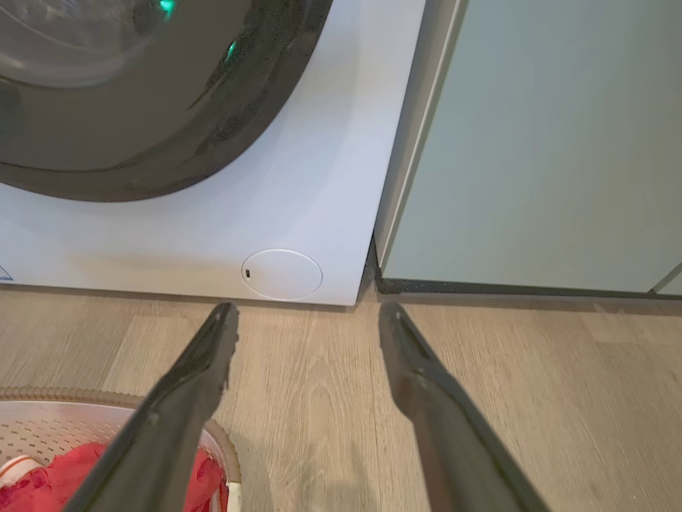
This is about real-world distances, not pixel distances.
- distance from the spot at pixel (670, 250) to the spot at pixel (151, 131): 66 centimetres
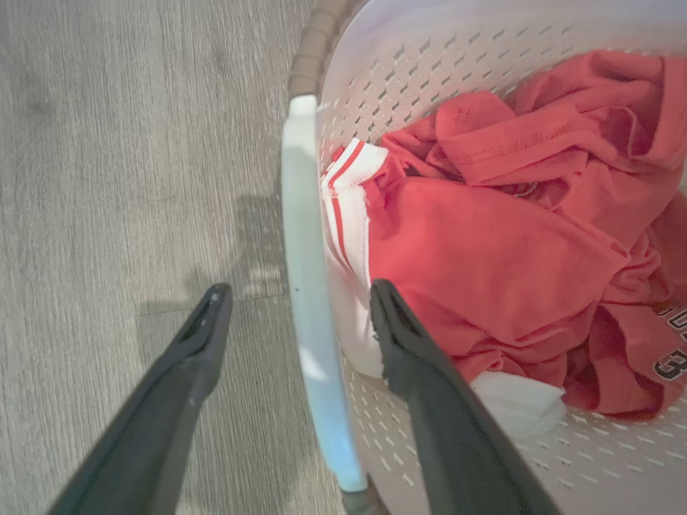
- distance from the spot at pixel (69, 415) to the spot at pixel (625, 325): 37 centimetres
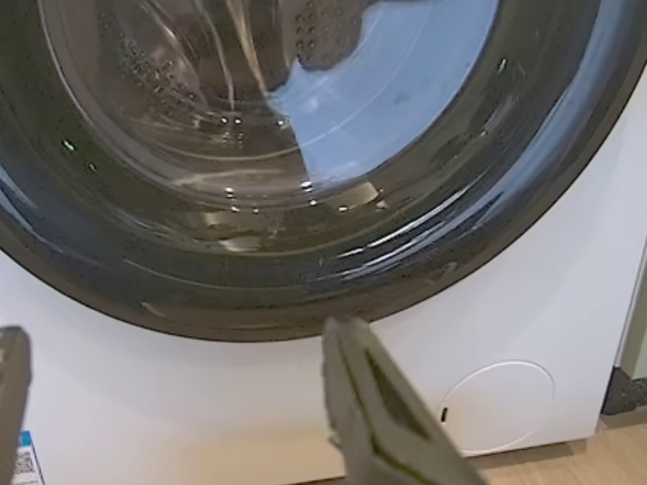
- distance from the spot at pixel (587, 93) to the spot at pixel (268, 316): 26 centimetres
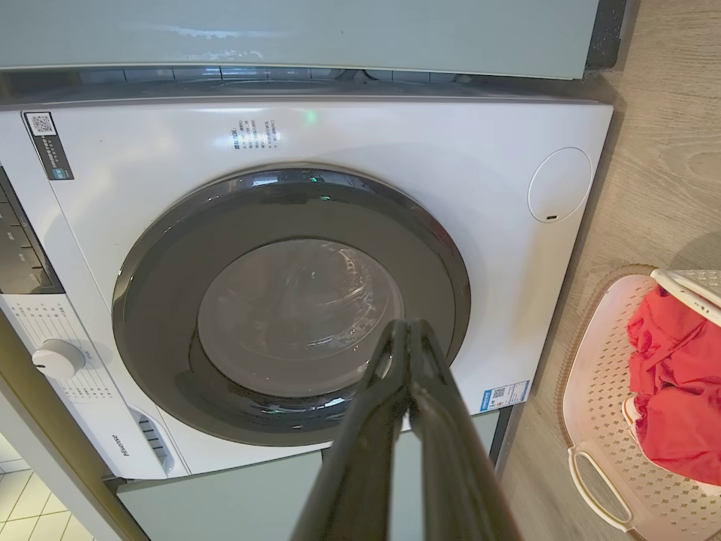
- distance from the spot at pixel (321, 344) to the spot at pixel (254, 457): 26 centimetres
